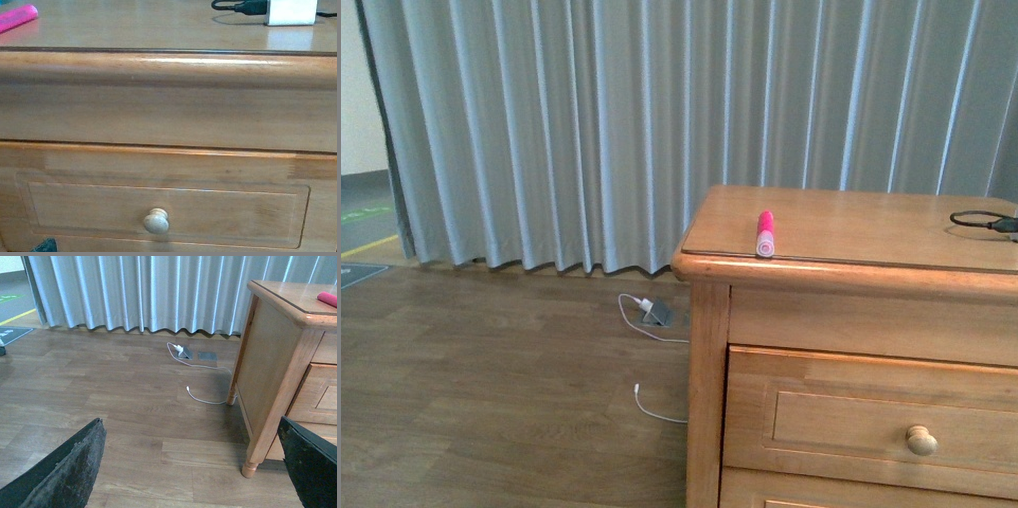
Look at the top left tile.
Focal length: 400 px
the white charger near 293,3 relative to the jaws, all three axes please
[inches] Just the number. Positive means right and up and forward.
+3.8, +0.4, +12.8
